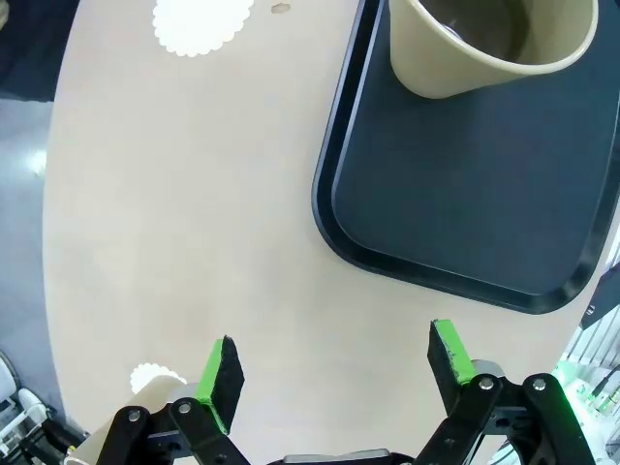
farther target (the spot at pixel (x=86, y=206), the spot at pixel (x=385, y=138)) = spot at pixel (x=86, y=206)
est. distance the spot at pixel (x=134, y=167) to the spot at pixel (x=248, y=321) (centimetres) = 18.1
Distance (the spot at pixel (x=278, y=409), the spot at pixel (x=86, y=206)) (centimetres) = 29.5
